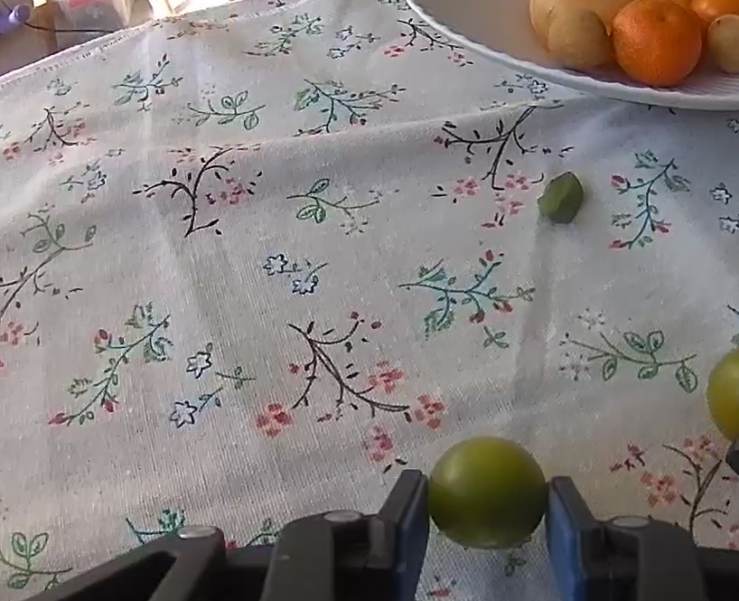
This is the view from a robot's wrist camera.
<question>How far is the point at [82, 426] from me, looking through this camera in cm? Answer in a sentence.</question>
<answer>The picture puts the point at [82, 426] at a depth of 19.8 centimeters.</answer>
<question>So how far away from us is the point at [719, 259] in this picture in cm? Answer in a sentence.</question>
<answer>Measured from the camera, the point at [719, 259] is 21.0 centimeters away.</answer>
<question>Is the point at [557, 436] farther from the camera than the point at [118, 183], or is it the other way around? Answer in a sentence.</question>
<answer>In terms of distance to the camera, between the point at [557, 436] and the point at [118, 183] the larger belongs to the point at [118, 183].</answer>
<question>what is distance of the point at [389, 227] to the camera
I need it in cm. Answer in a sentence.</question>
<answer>The picture puts the point at [389, 227] at a depth of 24.1 centimeters.</answer>
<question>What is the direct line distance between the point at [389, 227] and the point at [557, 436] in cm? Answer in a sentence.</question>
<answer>A string stretched from the point at [389, 227] to the point at [557, 436] would measure 9.9 centimeters.</answer>
